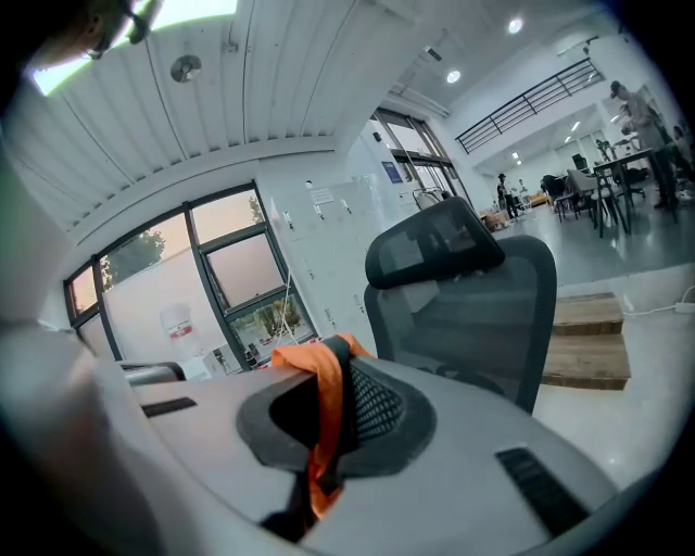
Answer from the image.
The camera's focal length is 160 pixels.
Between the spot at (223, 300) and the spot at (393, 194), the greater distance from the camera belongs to the spot at (393, 194).
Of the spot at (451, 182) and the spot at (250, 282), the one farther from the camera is the spot at (451, 182).
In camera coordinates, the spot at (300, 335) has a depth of 2.1 metres.
